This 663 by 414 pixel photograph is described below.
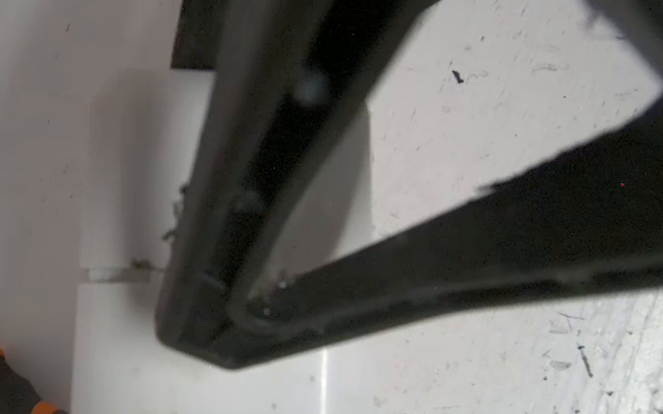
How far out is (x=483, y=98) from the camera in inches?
9.18

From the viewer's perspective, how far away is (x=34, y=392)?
0.190 m

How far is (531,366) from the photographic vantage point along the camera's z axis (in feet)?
0.689

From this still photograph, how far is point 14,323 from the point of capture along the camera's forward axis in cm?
20.4

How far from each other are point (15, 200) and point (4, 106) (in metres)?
0.045

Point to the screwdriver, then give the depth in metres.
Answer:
(18, 411), 0.179 metres

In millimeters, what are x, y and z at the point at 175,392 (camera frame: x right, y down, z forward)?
(-26, 29, 81)

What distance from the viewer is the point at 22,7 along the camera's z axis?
0.783ft

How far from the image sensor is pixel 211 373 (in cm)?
8.3

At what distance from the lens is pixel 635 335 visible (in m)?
0.214

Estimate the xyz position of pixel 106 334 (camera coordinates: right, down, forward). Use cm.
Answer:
(-3.8, 2.0, 8.1)

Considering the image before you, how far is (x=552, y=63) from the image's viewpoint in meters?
0.238
